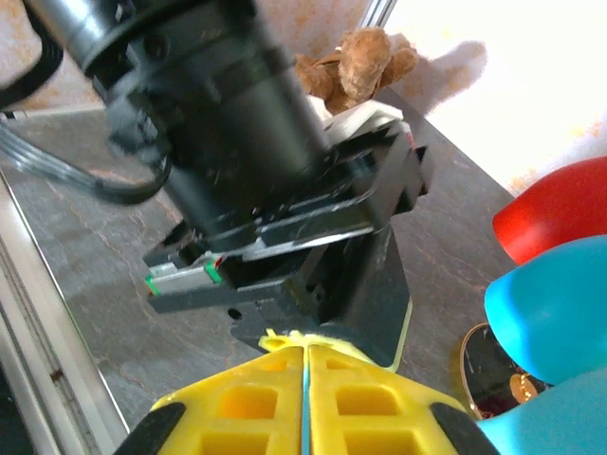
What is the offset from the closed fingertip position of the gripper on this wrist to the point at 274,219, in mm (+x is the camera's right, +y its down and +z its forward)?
(-9, -37, 8)

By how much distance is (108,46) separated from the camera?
89 millimetres

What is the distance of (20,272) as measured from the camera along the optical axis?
31.0 cm

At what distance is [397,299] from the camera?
0.463ft

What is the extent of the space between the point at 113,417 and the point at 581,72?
2.449 feet

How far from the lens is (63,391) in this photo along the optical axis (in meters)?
0.273

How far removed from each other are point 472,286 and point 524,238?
8.11 inches

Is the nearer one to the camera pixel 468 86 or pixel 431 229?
pixel 431 229

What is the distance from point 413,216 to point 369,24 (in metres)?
0.458

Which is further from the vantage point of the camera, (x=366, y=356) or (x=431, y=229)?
(x=431, y=229)

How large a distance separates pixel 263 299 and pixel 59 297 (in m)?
0.281

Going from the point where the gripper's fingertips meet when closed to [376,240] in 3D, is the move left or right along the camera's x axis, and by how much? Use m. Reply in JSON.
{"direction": "right", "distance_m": 0.025}

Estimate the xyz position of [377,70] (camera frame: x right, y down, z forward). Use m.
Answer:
(0.092, -0.202, 0.486)

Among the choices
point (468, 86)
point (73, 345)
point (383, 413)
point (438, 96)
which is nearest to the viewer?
point (383, 413)

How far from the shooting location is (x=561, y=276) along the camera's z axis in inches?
8.99

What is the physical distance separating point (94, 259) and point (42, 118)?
0.673ft

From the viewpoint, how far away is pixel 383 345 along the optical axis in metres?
0.124

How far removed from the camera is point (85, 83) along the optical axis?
0.496 meters

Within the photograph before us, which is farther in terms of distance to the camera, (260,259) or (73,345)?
(73,345)

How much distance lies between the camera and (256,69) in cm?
9.9

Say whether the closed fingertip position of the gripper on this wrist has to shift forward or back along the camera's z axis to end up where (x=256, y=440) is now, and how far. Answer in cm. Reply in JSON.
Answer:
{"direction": "back", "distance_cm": 3.5}

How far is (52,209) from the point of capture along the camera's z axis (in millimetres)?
352

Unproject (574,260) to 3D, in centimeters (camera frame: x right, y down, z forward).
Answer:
(16.6, 2.2, 22.9)

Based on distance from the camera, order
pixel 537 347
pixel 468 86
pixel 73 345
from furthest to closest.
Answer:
pixel 468 86 → pixel 73 345 → pixel 537 347

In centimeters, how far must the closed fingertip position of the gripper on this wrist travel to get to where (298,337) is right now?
2.7

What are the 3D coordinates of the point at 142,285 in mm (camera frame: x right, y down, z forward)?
(-150, 56, 337)

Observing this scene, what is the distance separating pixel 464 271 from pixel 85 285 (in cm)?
45.0
